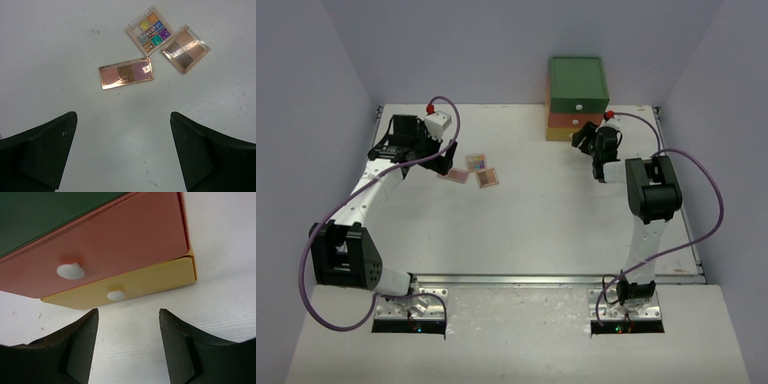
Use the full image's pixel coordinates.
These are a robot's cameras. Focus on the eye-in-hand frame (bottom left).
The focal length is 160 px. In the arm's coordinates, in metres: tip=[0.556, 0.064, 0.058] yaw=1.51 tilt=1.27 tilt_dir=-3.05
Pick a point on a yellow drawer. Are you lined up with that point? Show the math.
Yellow drawer: at (140, 282)
Where the gripper would land if lowered vertically: (150, 324)
Gap right in the picture ≈ 0.008 m (measured in the arm's xy plane; from this camera angle, the point appears left of the landing spot)
Gap up in the picture ≈ 0.039 m
Picture right, in the arm's axes = (cos(yaw), sin(yaw)) = (cos(1.51), sin(1.51)) = (0.061, 0.998)
Picture up, in the arm's axes = (-sin(yaw), cos(yaw)) = (-0.998, 0.061)
Move = gap right × picture right + gap up × picture up = 0.008 × (0.061, 0.998) + 0.039 × (-0.998, 0.061) = (-0.038, 0.010) m
Target = tip + move = (0.556, 0.064) + (-0.038, 0.010) = (0.518, 0.074) m
Distance to move = √((-0.038)² + 0.010²) = 0.039 m
Lined up (within 0.02 m)? 0.039 ≥ 0.02, so no
